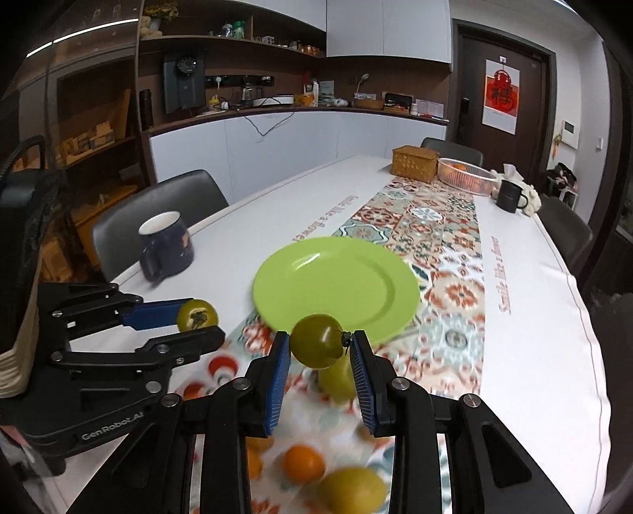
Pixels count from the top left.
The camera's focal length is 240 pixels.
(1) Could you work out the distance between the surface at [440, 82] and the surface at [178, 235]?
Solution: 217.3 cm
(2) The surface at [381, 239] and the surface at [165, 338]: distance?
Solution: 40.0 cm
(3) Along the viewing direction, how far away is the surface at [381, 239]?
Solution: 44.2 cm
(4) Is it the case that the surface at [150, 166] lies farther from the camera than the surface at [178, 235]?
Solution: yes
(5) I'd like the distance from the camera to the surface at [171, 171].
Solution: 81.4 cm
